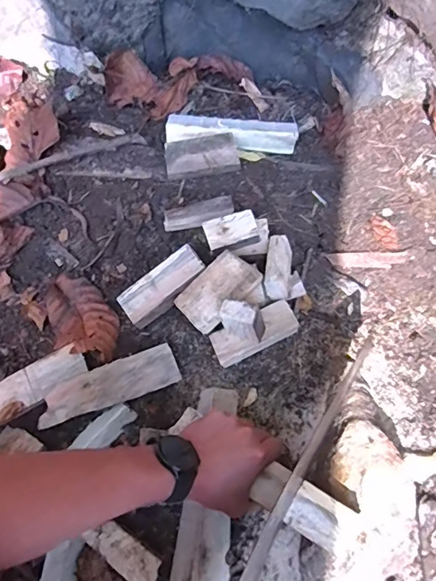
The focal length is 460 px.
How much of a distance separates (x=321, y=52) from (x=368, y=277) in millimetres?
328

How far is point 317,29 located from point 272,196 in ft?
0.754

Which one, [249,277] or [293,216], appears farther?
[293,216]

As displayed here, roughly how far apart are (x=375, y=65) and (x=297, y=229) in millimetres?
254

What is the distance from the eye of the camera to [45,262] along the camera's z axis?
0.649m

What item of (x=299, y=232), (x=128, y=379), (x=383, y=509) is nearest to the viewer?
(x=383, y=509)

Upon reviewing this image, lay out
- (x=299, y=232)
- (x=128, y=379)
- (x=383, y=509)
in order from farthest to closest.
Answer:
(x=299, y=232) → (x=128, y=379) → (x=383, y=509)

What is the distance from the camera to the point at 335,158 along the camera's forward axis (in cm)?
67.0

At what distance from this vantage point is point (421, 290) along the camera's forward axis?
2.044 ft

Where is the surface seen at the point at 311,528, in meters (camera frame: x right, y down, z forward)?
(0.091, 0.231, 0.447)

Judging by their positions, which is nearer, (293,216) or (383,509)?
(383,509)

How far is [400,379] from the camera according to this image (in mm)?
577

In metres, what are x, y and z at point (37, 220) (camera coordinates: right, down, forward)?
(-0.259, -0.101, 0.663)

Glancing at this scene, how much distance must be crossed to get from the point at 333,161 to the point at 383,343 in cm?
27.2

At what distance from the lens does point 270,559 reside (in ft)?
1.638

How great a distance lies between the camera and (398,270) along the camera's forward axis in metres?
0.631

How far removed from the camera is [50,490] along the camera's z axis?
0.330 metres

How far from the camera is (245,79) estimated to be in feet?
2.327

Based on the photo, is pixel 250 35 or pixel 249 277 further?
pixel 250 35

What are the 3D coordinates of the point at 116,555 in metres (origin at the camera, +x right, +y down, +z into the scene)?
(-0.108, 0.283, 0.492)

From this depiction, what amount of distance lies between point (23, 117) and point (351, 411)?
23.64 inches

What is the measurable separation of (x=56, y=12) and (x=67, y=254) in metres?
0.359

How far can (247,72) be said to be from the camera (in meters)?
0.713
